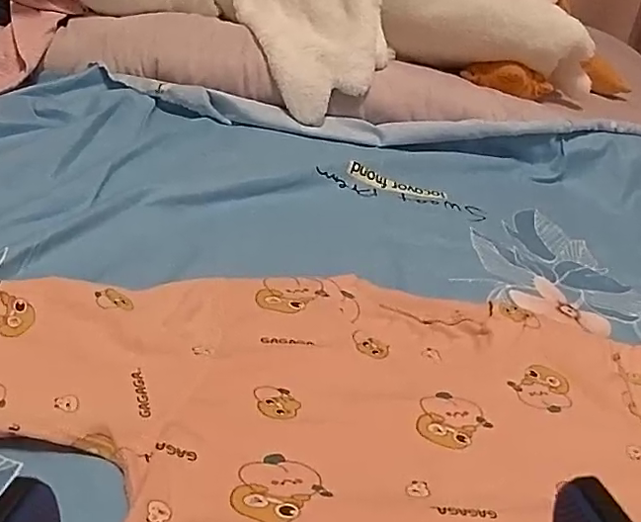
Query: Estimate the distance from the camera to the blue bedspread near <412, 181>. Use cm. Leave out the unit.
Result: 61.1
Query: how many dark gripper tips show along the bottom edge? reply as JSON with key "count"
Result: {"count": 2}
Query: Using depth, how far is the blue bedspread near <412, 181> from point <444, 397> (cm)? Leave out the unit.
Result: 30.7
Query: Between point <3, 432> and point <170, 398>, how far is it (cm)? Leave out the unit.
Result: 9.2
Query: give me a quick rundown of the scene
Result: A piece of clothing with cartoon animal prints is spread out on blue bedding that has some lettering and a flower design. Behind it are a pinkish cushion and white plush items with orange parts. Two dark gripper tips poke in at the bottom corners.
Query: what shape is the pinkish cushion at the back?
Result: It's long and puffy with rounded edges.
Query: Give the depth of point <106, 517> relative to the camera. Use cm. Leave out the unit.
Result: 24.9
